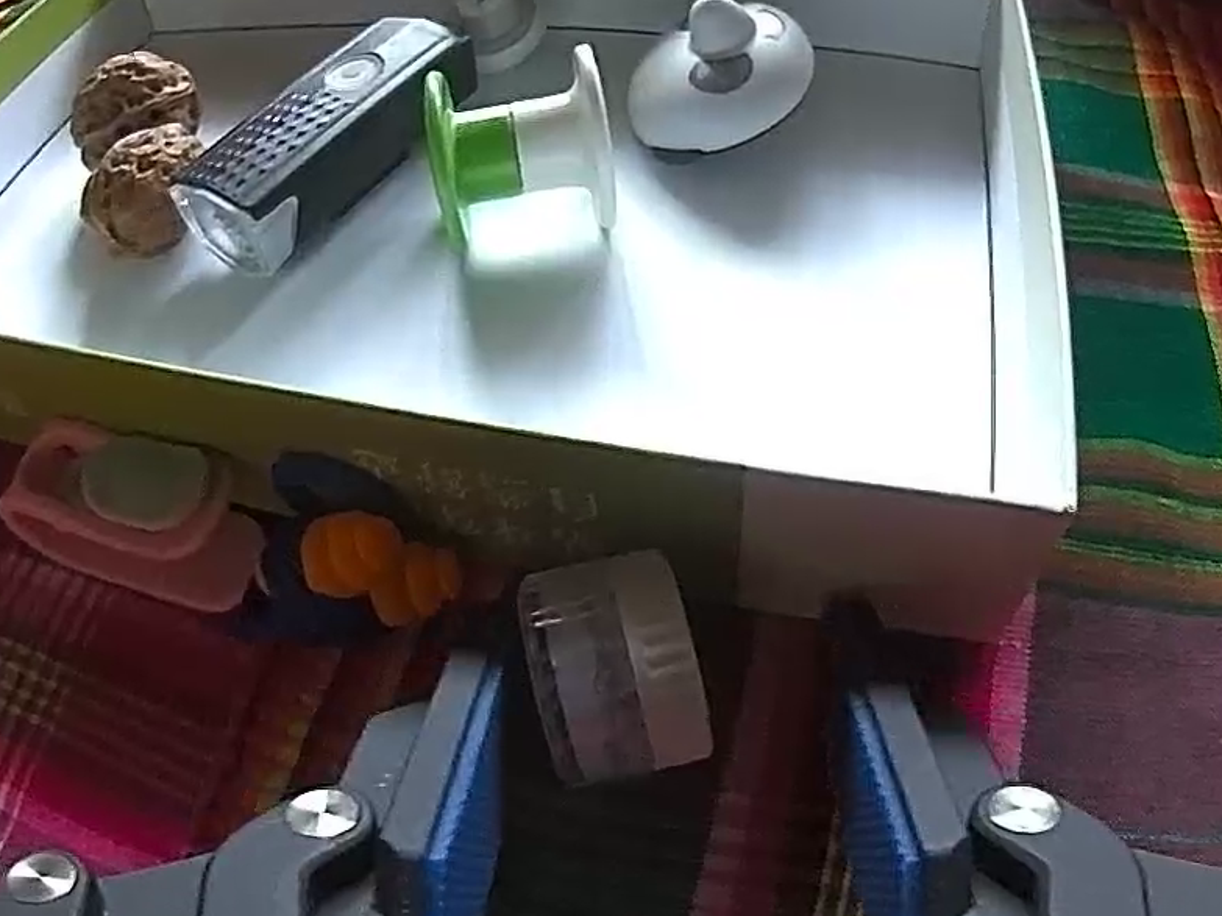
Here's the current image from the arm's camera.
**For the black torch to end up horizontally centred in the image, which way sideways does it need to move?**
right

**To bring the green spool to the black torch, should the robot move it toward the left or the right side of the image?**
left

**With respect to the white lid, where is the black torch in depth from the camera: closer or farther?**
farther

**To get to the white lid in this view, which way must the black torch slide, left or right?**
right

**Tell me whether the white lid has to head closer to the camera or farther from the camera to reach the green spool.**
farther

